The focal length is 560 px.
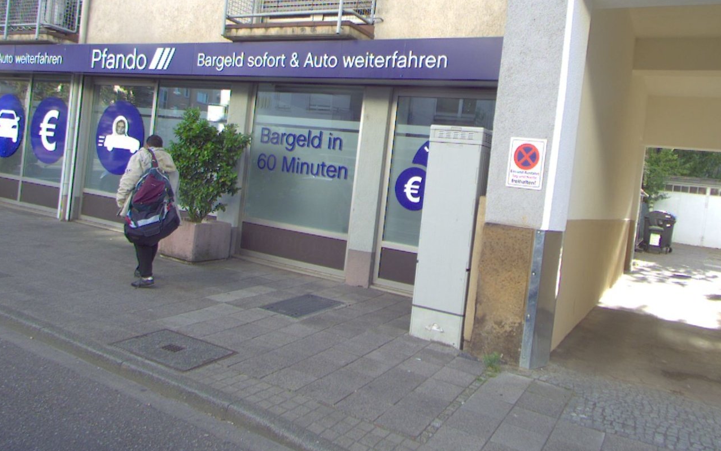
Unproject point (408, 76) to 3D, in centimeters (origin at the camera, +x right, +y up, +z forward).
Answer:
(53, 158, 607)

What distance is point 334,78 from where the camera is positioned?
21.7 ft

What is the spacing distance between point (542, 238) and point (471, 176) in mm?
814

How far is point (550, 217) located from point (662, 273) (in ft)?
37.9

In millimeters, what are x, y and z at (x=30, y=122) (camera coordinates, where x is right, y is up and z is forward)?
(-6193, 1865, 10622)

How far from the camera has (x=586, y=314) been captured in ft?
23.3

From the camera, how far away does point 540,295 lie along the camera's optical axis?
177 inches

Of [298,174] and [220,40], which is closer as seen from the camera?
[298,174]

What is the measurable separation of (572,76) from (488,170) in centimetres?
105

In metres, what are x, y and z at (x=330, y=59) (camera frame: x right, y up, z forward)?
(-0.36, 1.93, 6.63)

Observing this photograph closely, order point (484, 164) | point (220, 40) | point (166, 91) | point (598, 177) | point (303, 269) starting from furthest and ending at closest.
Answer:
point (166, 91)
point (220, 40)
point (303, 269)
point (598, 177)
point (484, 164)

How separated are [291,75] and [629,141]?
21.2 ft

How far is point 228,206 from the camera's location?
7.97 metres

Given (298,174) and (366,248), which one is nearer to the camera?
(366,248)

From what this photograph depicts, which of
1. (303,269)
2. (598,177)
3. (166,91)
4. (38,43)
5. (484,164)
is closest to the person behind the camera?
(484,164)

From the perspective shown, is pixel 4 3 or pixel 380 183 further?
pixel 4 3

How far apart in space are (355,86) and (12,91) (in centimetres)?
865

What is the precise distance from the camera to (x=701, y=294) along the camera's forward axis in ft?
35.4

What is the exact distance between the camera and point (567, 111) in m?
4.44

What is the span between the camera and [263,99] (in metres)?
8.12

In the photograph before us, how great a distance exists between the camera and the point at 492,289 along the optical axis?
15.4ft

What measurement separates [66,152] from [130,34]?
2.32 metres

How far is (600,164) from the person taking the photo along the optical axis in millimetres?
6694
